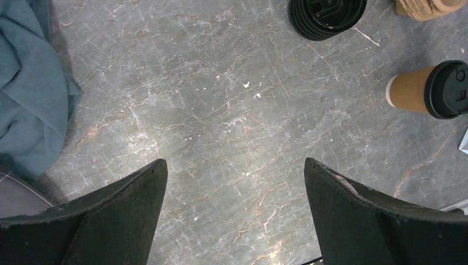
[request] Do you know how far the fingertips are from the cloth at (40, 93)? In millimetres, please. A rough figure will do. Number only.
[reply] 262
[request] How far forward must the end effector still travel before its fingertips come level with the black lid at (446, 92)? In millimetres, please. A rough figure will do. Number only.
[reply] 179
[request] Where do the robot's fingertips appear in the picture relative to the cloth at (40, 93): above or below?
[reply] below
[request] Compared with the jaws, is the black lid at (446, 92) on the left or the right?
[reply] right
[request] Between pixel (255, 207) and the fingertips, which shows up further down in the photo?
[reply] pixel (255, 207)
